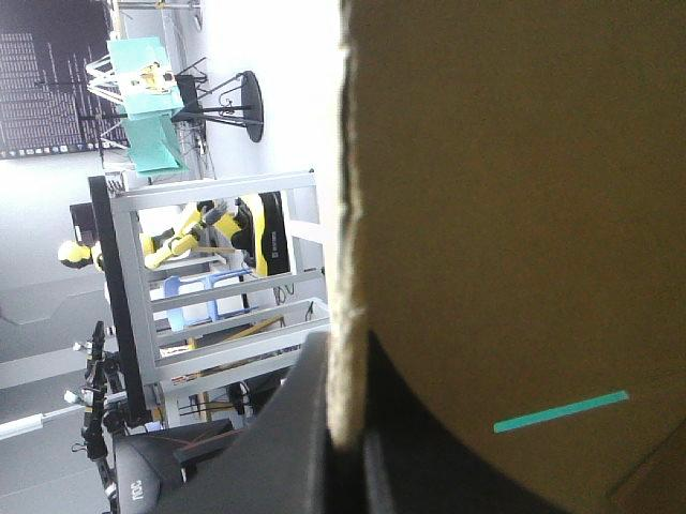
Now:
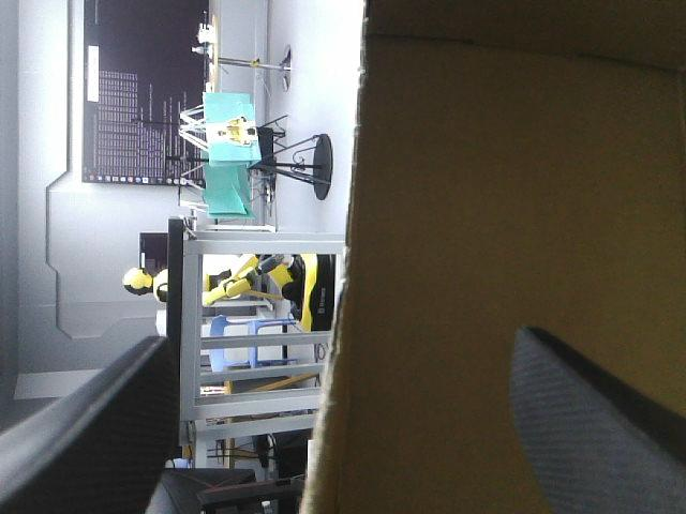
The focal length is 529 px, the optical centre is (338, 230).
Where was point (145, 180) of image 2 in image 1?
[63, 149]
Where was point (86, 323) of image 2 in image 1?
[31, 308]
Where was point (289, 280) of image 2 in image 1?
[237, 229]
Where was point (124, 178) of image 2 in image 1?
[40, 149]
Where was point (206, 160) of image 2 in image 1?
[124, 115]
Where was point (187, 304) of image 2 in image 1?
[127, 268]
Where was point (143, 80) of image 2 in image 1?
[39, 39]
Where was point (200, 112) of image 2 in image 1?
[108, 63]
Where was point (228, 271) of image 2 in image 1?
[171, 229]
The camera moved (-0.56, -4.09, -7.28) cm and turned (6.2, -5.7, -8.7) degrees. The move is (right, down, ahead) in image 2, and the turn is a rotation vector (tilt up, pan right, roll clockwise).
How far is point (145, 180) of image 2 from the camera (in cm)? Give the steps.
Match in image 1: (63, 149)
Lens distortion: small
Without the rotation = (63, 149) rotated by (-6.2, 5.7, 8.7) degrees = (140, 175)
Disparity in x = 140 − 145 = -5 px, too small to triangulate
Estimated depth ≈ 476.2 cm
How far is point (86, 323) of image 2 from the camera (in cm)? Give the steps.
Match in image 1: (31, 308)
Lens distortion: small
Without the rotation = (31, 308) rotated by (-6.2, 5.7, 8.7) degrees = (81, 320)
Disparity in x = 81 − 86 = -5 px, too small to triangulate
Estimated depth ≈ 488.5 cm
